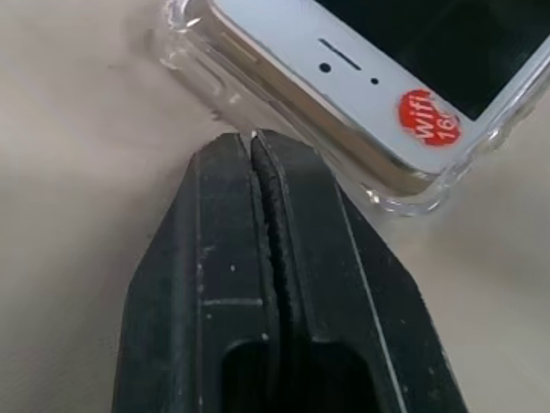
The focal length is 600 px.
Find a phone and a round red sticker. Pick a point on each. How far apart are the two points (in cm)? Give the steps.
Phone: at (404, 11), depth ≈ 12.0 cm
Round red sticker: at (434, 126), depth ≈ 10.4 cm
Offset in the image plane ≈ 2.3 cm
Depth offset = 12.0 - 10.4 = 1.6 cm
Total distance = √(offset in the image plane² + depth offset²) = √(2.3² + 1.6²) = 2.8 cm
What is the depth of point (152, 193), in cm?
10.0
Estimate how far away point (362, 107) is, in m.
0.104
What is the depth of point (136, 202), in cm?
9.9
